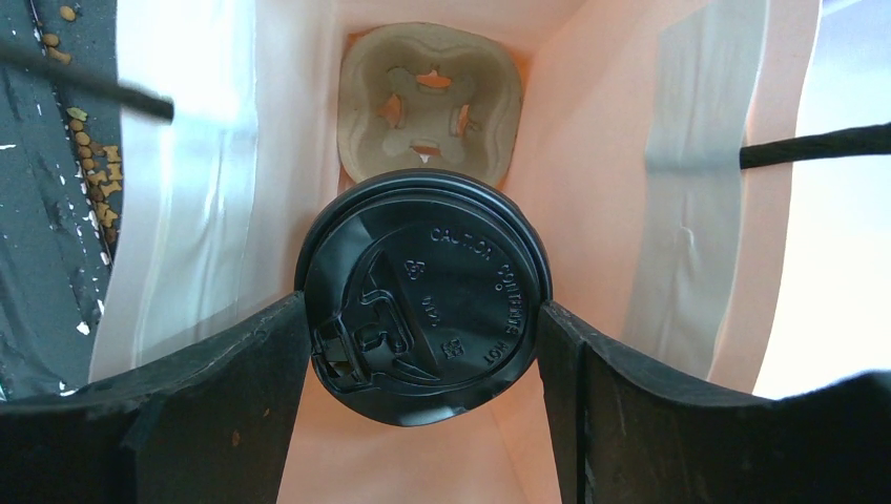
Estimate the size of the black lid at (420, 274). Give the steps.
Real size ≈ 7.8 cm
Opposite edges: (397, 172), (453, 415)
Size in the image = √((453 - 397)² + (415 - 172)²) = 249 px
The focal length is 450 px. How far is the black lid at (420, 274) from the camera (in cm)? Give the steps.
Distance from the camera = focal length × real size / size in the image = 450 × 7.8 / 249 = 14.1 cm
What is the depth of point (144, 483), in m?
0.066
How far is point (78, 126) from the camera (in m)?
0.251
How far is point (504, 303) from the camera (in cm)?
13.4
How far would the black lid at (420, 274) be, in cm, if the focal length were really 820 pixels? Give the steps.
Distance from the camera = focal length × real size / size in the image = 820 × 7.8 / 249 = 25.7 cm
